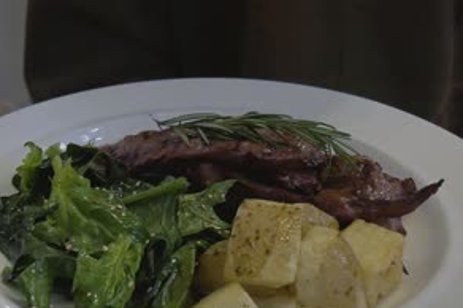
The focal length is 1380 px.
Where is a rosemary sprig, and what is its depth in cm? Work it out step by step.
Location: (260, 130)
Opposite edges: (156, 121), (349, 138)
Apparent size = sqrt((349 - 156)^2 + (138 - 121)^2) = 194 px
Physical size: about 9.8 cm
Distance from the camera = focal length * physical size / apparent size = 1380 * 9.8 / 194 = 69.7 cm
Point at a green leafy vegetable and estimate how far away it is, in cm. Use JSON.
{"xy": [102, 238], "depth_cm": 62.6}
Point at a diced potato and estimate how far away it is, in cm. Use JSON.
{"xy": [329, 284], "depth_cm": 57.1}
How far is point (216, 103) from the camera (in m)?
0.750
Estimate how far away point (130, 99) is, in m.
0.758
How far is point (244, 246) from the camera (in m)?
0.587
